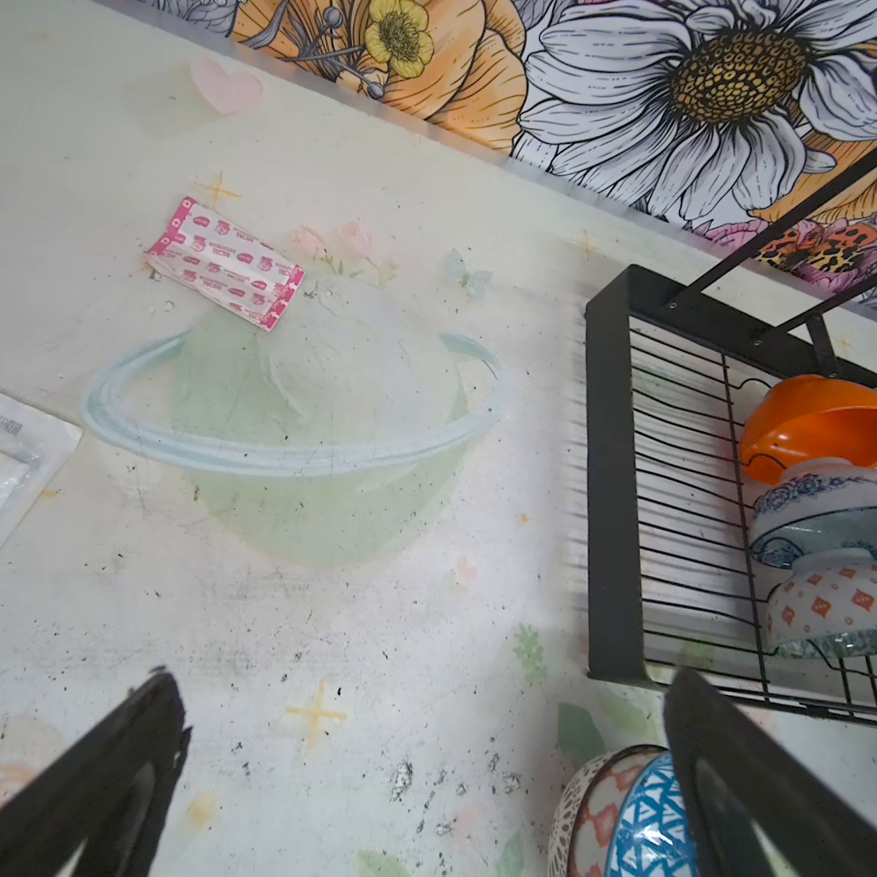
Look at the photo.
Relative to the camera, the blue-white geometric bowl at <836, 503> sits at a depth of 13.4 inches.
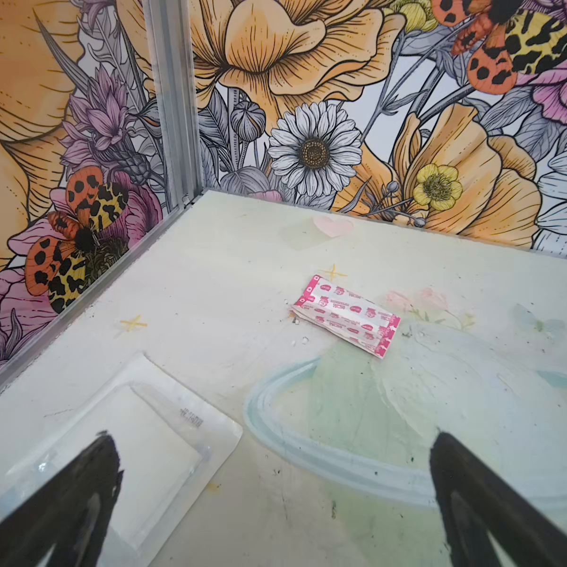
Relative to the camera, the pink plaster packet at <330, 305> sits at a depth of 11.7 inches.
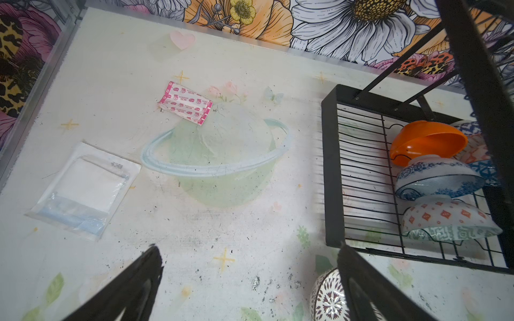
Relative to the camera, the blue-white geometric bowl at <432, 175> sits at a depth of 11.7 inches.
